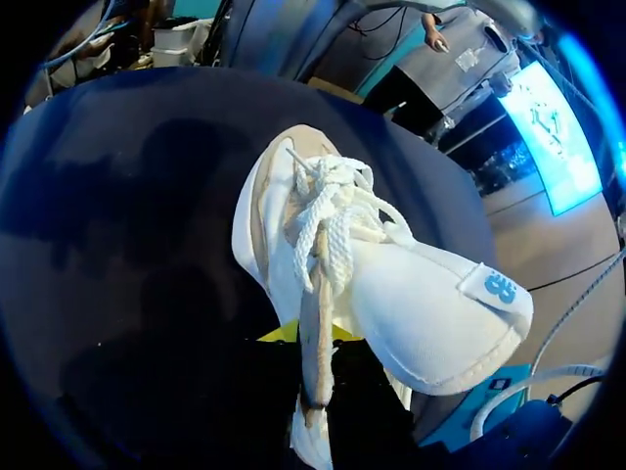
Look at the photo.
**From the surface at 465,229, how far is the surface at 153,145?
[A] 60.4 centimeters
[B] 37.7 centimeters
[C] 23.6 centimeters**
A

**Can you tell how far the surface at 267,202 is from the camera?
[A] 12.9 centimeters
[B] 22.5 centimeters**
A

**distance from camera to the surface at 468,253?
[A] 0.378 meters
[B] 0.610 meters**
A

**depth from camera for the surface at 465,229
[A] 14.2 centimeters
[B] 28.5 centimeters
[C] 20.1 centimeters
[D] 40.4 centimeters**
D

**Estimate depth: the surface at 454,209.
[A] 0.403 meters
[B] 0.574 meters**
A

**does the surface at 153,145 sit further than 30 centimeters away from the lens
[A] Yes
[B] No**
B

